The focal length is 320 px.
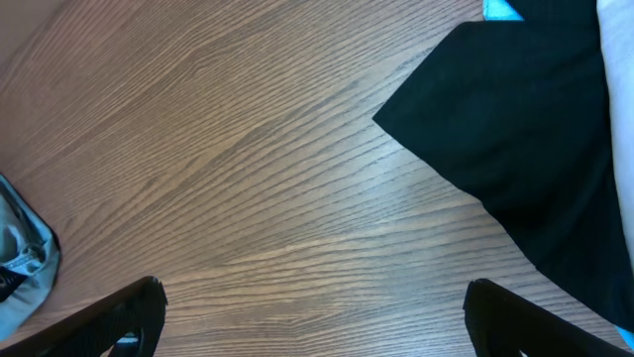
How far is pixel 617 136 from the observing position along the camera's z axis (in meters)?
0.185

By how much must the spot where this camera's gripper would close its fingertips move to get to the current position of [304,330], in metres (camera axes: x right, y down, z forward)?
(-0.009, 0.119, 0.227)

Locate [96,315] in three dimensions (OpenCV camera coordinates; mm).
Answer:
(-46, 29, 68)

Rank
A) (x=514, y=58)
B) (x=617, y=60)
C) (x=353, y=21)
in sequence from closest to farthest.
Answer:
1. (x=617, y=60)
2. (x=514, y=58)
3. (x=353, y=21)

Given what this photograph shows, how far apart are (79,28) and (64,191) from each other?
0.224 m

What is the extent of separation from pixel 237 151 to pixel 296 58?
109 millimetres

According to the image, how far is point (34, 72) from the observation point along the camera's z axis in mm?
450

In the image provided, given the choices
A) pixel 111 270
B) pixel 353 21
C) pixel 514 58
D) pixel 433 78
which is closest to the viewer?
pixel 514 58

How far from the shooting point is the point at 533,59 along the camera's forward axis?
0.676 ft

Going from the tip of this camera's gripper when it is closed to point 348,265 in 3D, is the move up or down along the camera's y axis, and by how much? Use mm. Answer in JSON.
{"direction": "down", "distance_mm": 46}

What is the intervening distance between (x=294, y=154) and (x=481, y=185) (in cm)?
15.9

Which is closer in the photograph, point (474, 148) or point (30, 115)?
point (474, 148)

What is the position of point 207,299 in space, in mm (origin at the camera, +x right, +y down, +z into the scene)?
(-123, 142, 370)

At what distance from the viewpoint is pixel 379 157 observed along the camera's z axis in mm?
270

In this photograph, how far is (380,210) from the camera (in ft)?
0.904

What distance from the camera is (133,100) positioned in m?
0.379

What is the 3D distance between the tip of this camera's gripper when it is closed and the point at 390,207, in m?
0.189

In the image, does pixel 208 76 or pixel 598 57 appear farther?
pixel 208 76

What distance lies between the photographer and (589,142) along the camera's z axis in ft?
0.651

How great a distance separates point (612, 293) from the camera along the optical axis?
202mm

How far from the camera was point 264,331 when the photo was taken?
342mm

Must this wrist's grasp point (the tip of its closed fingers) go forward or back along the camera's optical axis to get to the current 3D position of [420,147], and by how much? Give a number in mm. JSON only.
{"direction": "forward", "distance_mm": 157}

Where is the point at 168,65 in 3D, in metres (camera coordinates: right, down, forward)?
(-0.159, -0.122, 0.350)

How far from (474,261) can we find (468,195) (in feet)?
0.171

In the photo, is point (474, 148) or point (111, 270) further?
point (111, 270)

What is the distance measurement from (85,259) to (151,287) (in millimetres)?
471

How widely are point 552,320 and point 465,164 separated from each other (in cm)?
18.7
